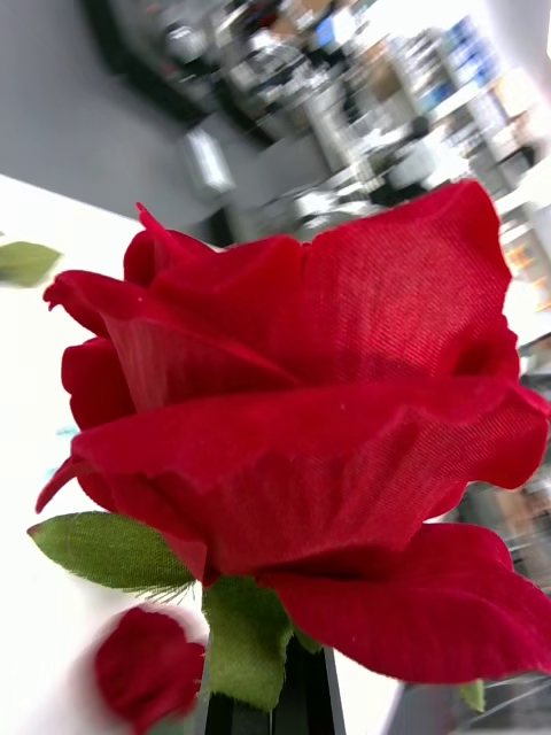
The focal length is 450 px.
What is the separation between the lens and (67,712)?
0.296 m

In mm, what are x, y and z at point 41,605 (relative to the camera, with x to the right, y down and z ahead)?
(-161, 166, 309)

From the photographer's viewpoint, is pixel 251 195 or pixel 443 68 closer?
pixel 251 195

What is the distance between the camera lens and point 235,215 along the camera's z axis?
2427 millimetres

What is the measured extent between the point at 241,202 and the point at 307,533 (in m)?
3.227

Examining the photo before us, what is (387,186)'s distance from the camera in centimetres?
221.1

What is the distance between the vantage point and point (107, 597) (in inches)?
13.85

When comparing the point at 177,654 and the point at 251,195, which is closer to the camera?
the point at 177,654

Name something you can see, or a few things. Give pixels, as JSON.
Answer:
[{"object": "bloom", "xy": [311, 459]}]

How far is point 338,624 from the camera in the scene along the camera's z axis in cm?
7.4

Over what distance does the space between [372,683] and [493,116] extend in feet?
15.414

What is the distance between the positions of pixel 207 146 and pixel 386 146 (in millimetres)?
1108

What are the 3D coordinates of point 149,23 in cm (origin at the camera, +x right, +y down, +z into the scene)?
(-69.1, -193.0, 249.1)

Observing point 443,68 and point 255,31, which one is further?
point 443,68

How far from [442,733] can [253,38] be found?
4.886 metres

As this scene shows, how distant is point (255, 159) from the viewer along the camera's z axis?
3716mm

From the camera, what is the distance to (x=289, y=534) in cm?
7.5

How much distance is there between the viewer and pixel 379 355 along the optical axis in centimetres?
7.2
